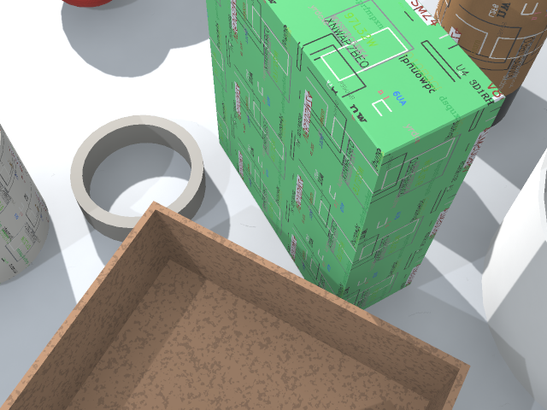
[request] Estimate the distance between the camera and the box at (348, 130). (in metres) Number only.
[reply] 0.286
[request] Range to the point at (263, 184), in metres? Number only.
[reply] 0.449
[request] Which would the camera see as farther away: the point at (107, 62) or the point at (304, 243)?
[reply] point at (107, 62)
[request] How far does the camera sit from the point at (254, 326), in metres? Number only.
[reply] 0.441
[request] Which is at less depth: the point at (405, 47) or the point at (15, 192)?
[reply] point at (405, 47)
[request] Please tell me the depth of the point at (426, 49) as seen from the camera. (in metres) Number only.
[reply] 0.292
